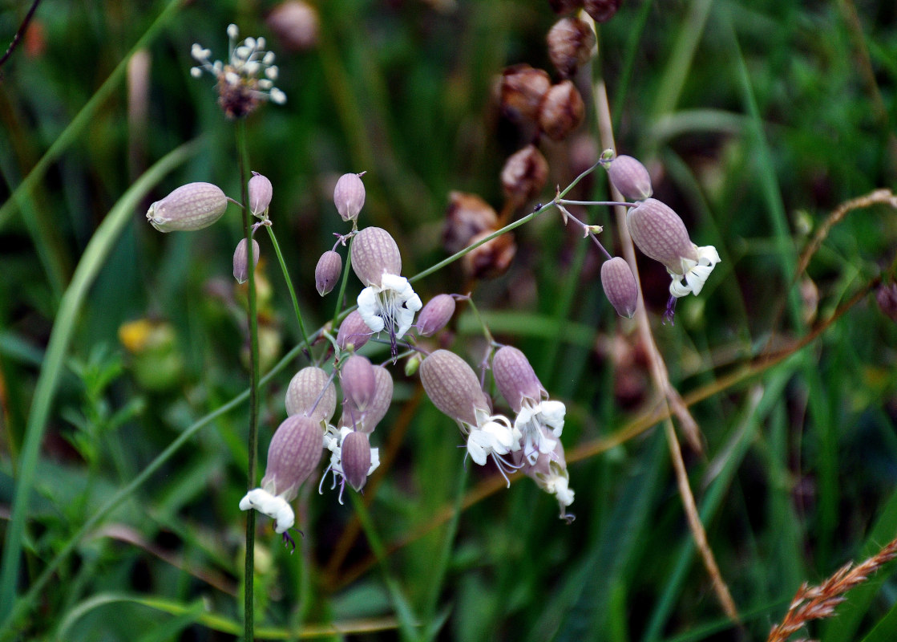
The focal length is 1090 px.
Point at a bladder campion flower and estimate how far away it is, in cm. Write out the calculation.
Location: (383, 285)
Opposite edges: (367, 227), (397, 353)
Size in pixels = √((397 - 367)² + (353 - 227)²) = 130 px
Real size ≈ 2.4 cm
Distance = focal length · real size / size in pixels = 1090 · 2.4 / 130 = 20.1 cm
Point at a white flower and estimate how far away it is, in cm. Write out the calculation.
Location: (389, 305)
Opposite edges: (361, 315), (417, 295)
Size in pixels = √((417 - 361)² + (315 - 295)²) = 59 px
Real size ≈ 1.1 cm
Distance = focal length · real size / size in pixels = 1090 · 1.1 / 59 = 20.3 cm
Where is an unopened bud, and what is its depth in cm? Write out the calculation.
Location: (188, 209)
Opposite edges: (147, 219), (226, 197)
Size in pixels = √((226 - 147)² + (219 - 197)²) = 82 px
Real size ≈ 1.6 cm
Distance = focal length · real size / size in pixels = 1090 · 1.6 / 82 = 21.3 cm
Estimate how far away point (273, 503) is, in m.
0.189
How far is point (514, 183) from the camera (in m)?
0.262
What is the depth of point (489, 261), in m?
0.260
